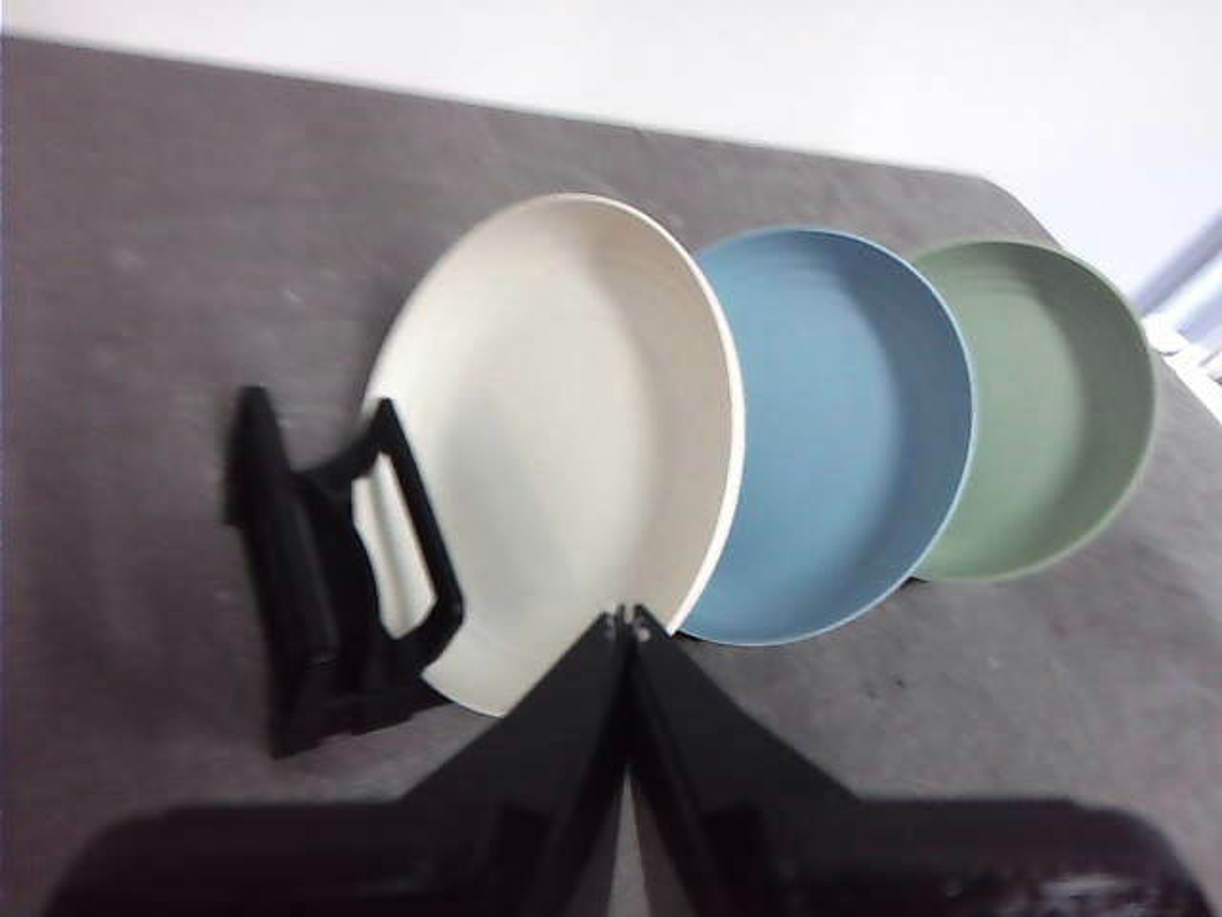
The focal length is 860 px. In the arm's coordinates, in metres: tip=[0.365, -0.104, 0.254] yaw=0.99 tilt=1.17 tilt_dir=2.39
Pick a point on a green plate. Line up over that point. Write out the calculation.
Green plate: at (1054, 339)
Where the gripper would land: below the picture
Offset right in the picture ~ 0.296 m
Offset up in the picture ~ 0.323 m
Picture right, in the arm's axes = (cos(yaw), sin(yaw)) = (cos(0.99), sin(0.99)) = (0.549, 0.836)
Picture up, in the arm's axes = (-sin(yaw), cos(yaw)) = (-0.836, 0.549)
Move = offset right * picture right + offset up * picture up = 0.296 * (0.549, 0.836) + 0.323 * (-0.836, 0.549) = (-0.108, 0.425) m
Goal = tip + move = (0.365, -0.104) + (-0.108, 0.425) = (0.257, 0.321) m
Distance to move = sqrt((-0.108)**2 + 0.425**2) = 0.439 m
Lined up before moving (within 0.02 m)? 0.439 >= 0.02, so no
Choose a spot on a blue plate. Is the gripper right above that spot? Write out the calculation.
Blue plate: at (850, 344)
Where the gripper would land: below the picture
Offset right in the picture ~ 0.153 m
Offset up in the picture ~ 0.257 m
Picture right, in the arm's axes = (cos(yaw), sin(yaw)) = (cos(0.99), sin(0.99)) = (0.549, 0.836)
Picture up, in the arm's axes = (-sin(yaw), cos(yaw)) = (-0.836, 0.549)
Move = offset right * picture right + offset up * picture up = 0.153 * (0.549, 0.836) + 0.257 * (-0.836, 0.549) = (-0.131, 0.269) m
Goal = tip + move = (0.365, -0.104) + (-0.131, 0.269) = (0.234, 0.165) m
Distance to move = sqrt((-0.131)**2 + 0.269**2) = 0.299 m
Lined up (within 0.02 m)? 0.299 >= 0.02, so no
